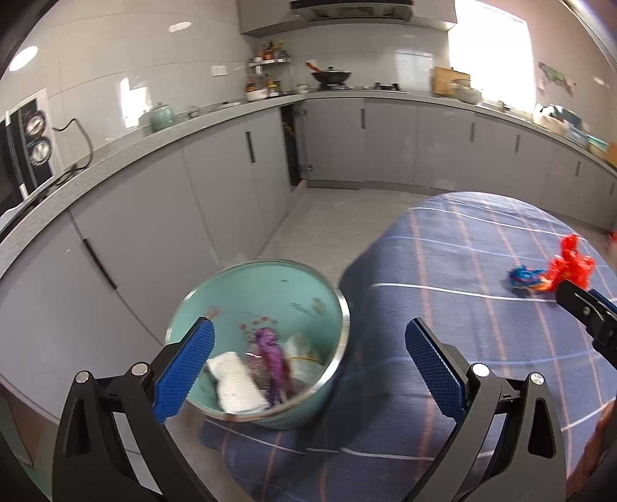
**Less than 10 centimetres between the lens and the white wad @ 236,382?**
No

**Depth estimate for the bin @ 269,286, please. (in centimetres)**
35.8 centimetres from the camera.

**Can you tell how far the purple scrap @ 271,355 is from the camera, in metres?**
Depth: 0.324 metres.

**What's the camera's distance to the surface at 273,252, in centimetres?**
130.0 centimetres.

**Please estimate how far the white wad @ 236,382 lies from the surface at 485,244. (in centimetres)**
My estimate is 40.9 centimetres.

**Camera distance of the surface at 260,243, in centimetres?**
Around 120.0 centimetres.

